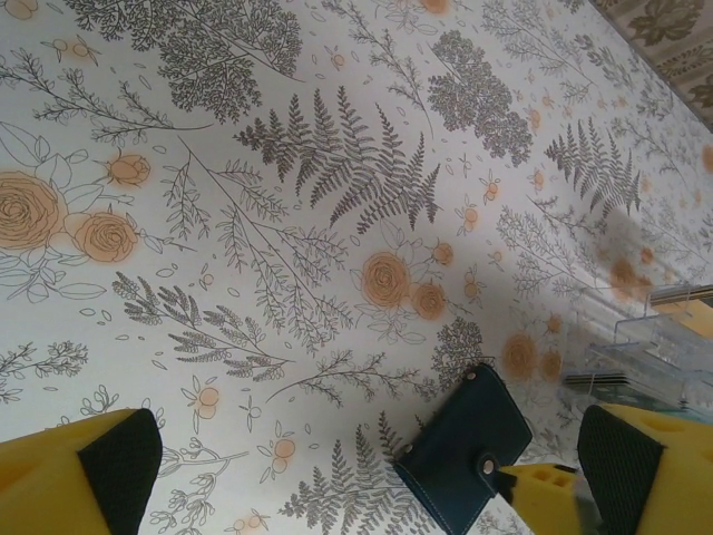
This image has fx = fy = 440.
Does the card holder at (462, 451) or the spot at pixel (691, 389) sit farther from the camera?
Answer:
The spot at pixel (691, 389).
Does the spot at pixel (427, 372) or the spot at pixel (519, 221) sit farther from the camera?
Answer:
The spot at pixel (519, 221).
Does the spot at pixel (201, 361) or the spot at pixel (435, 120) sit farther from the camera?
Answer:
The spot at pixel (435, 120).
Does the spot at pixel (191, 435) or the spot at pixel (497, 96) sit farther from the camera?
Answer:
The spot at pixel (497, 96).
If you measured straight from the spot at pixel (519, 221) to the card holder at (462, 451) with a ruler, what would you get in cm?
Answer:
20cm.
